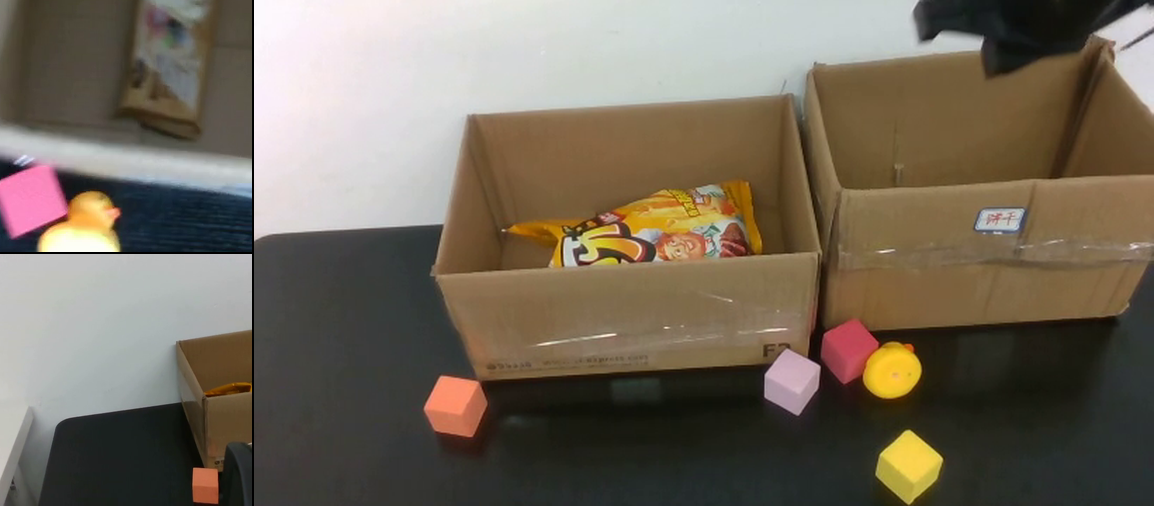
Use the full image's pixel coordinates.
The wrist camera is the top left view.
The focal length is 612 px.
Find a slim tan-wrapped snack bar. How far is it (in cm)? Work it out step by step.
Pixel: (172, 30)
Opposite edges: (134, 24), (212, 39)
Size in the image = √((212 − 134)² + (39 − 24)²) = 79 px
Real size ≈ 5.8 cm
Distance from the camera = focal length × real size / size in the image = 612 × 5.8 / 79 = 44.9 cm
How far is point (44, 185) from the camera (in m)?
0.41
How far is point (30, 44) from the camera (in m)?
0.45
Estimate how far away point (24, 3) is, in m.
0.43
